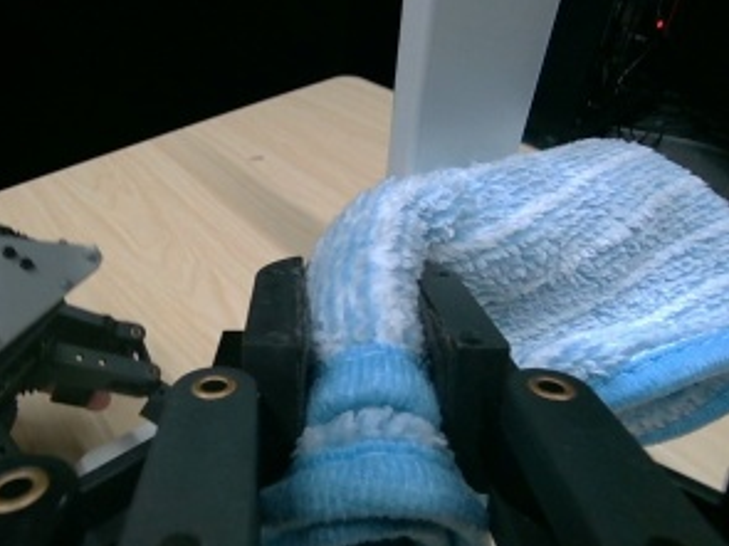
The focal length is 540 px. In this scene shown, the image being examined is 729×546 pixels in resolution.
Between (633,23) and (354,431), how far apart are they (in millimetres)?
2152

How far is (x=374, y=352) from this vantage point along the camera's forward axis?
0.271 ft

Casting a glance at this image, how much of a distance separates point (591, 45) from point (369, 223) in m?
1.731

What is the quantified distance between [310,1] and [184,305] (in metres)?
1.147

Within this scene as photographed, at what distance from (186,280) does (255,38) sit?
1.037 metres

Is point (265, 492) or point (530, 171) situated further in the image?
point (530, 171)

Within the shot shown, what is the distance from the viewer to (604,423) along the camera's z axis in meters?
0.066

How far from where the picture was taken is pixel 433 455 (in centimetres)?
7.3

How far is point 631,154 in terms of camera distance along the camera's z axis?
131 mm

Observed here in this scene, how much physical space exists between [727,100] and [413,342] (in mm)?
2127

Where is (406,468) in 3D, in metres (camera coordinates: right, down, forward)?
(0.005, 0.025, 0.069)

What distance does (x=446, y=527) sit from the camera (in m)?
0.069

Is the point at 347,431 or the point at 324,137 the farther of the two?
the point at 324,137

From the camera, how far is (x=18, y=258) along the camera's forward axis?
0.174m

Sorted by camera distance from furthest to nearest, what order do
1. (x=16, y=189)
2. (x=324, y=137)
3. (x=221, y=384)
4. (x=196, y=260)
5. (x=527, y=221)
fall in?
(x=324, y=137), (x=16, y=189), (x=196, y=260), (x=527, y=221), (x=221, y=384)

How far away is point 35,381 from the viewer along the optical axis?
0.216 meters

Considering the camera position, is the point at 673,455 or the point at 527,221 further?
the point at 673,455

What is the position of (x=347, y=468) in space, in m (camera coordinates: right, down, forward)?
(-0.002, 0.025, 0.069)

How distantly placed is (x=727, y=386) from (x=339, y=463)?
0.343 ft

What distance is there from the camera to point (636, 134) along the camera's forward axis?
1955mm

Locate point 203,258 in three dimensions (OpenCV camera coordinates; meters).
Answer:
(-0.123, -0.011, 0.399)

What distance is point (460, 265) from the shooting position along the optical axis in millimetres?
112

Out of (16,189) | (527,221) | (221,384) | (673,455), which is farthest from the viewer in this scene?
(16,189)
